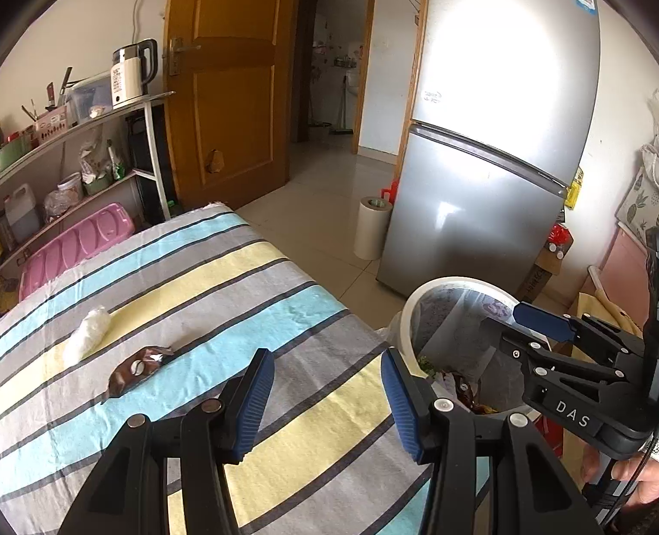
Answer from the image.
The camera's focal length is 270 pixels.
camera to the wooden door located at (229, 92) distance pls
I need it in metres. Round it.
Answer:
1.02 m
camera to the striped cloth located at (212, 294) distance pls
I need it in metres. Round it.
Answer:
0.26 m
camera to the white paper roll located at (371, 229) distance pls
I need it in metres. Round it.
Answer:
1.06 m
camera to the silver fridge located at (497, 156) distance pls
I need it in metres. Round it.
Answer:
0.54 m
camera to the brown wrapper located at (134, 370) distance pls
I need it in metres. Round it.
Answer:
0.17 m
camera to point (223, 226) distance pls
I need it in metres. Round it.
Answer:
0.36 m
